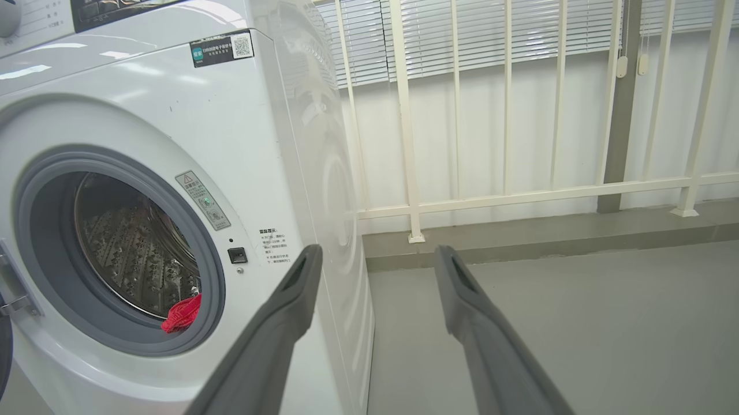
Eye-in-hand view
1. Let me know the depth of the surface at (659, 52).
96.7 centimeters.
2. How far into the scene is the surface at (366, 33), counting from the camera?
111.1 centimeters.
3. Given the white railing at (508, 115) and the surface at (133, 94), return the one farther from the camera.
The white railing at (508, 115).
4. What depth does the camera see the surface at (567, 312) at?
84.6 centimeters.
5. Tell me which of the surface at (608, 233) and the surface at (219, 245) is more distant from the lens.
The surface at (608, 233).
